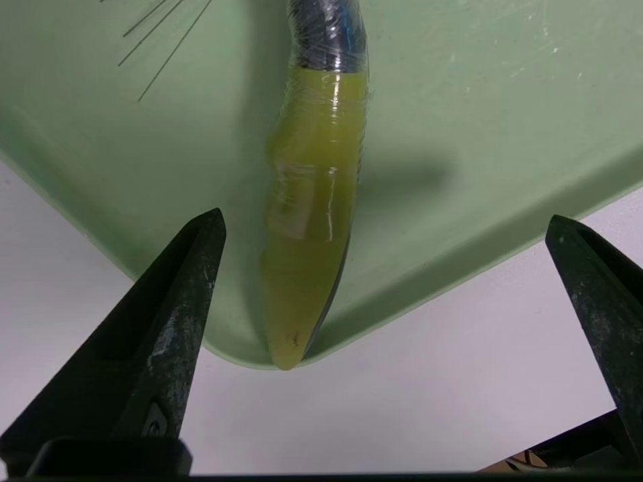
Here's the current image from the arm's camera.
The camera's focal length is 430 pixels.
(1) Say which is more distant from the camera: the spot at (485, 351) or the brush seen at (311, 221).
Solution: I'd go with the spot at (485, 351).
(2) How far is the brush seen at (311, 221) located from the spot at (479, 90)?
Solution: The distance is about 7.3 cm.
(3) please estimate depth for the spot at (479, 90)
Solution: Maybe 14.2 cm.
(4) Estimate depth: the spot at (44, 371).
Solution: The camera is 19.4 cm from the spot at (44, 371).
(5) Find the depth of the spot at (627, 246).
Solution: 17.4 cm from the camera.
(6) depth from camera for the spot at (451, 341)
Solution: Close to 19.5 cm.
